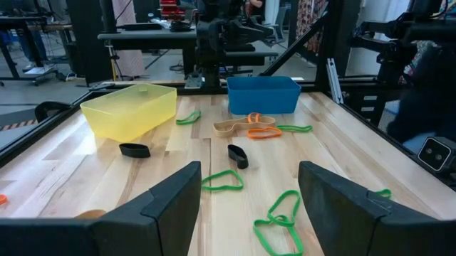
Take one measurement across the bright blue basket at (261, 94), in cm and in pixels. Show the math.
True size: about 17.8 cm
Edges: (229, 95), (298, 95)
Size in the image = 298 - 229 = 69 px
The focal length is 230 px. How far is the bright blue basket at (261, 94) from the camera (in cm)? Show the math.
Distance = focal length * true size / size in the image = 230 * 17.8 / 69 = 59.3 cm
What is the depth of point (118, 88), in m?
0.76
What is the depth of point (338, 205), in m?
0.07
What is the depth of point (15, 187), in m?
0.35
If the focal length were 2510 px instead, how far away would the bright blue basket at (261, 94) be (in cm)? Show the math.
Distance = focal length * true size / size in the image = 2510 * 17.8 / 69 = 647.5 cm
